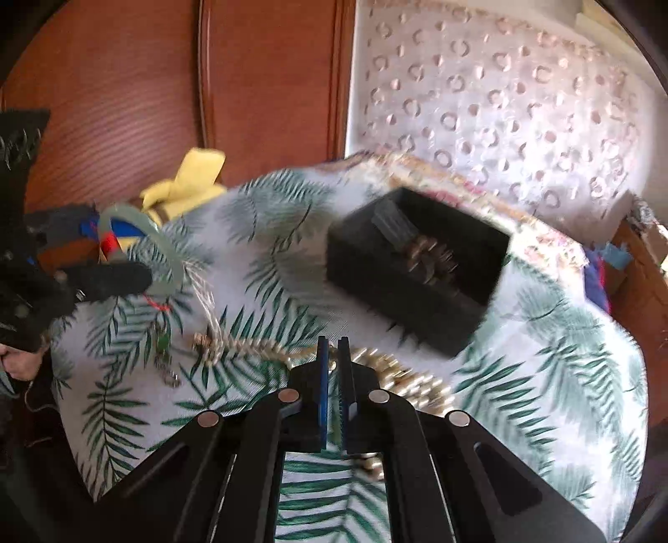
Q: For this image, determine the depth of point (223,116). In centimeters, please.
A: Depth: 70.0 cm.
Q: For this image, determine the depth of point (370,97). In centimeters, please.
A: Depth: 177.1 cm.
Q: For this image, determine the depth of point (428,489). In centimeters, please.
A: Depth: 4.1 cm.
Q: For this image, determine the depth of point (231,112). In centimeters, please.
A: Depth: 71.8 cm.
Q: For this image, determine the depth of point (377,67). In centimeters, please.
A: Depth: 154.8 cm.
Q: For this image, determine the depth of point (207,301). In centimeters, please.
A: Depth: 20.8 cm.
